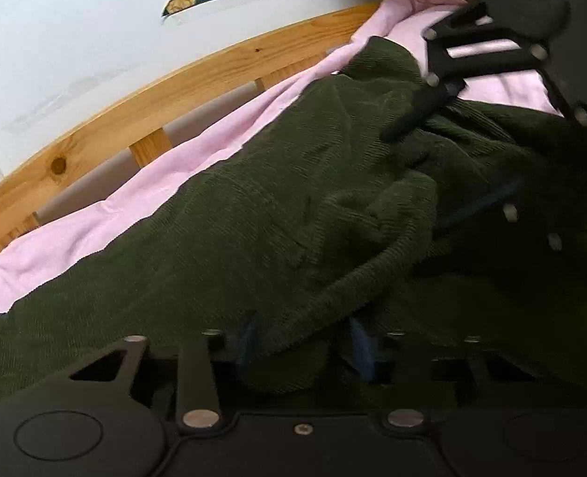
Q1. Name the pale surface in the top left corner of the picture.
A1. A wall

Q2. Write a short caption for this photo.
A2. Green garment on a pink-covered bed

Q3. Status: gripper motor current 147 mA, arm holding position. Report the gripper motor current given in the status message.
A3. The gripper motor current is 147 mA.

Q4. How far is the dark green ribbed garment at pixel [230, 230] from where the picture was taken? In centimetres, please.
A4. 21.4cm

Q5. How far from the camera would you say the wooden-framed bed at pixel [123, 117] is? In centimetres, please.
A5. 36.2cm

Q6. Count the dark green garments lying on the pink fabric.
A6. One

